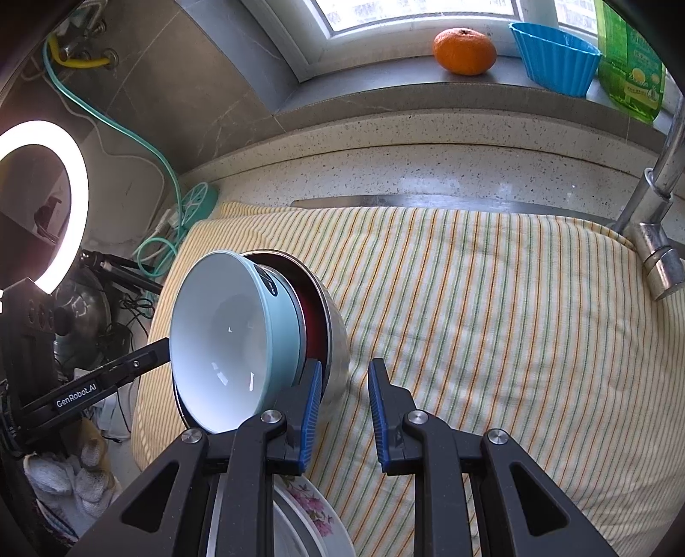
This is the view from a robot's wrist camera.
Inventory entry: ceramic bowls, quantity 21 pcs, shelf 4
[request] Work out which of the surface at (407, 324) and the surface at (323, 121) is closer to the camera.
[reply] That would be the surface at (407, 324).
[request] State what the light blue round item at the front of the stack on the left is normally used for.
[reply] Holding or serving food
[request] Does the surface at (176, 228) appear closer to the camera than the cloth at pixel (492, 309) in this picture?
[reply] no
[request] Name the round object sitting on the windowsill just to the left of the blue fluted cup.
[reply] It is an orange citrus fruit, such as a mandarin.
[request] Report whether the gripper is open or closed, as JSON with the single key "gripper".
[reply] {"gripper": "open"}
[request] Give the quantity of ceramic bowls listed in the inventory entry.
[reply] The entry lists 21 pcs of ceramic bowls.
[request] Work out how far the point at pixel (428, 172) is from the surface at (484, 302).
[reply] Looks like 18.4 centimetres.
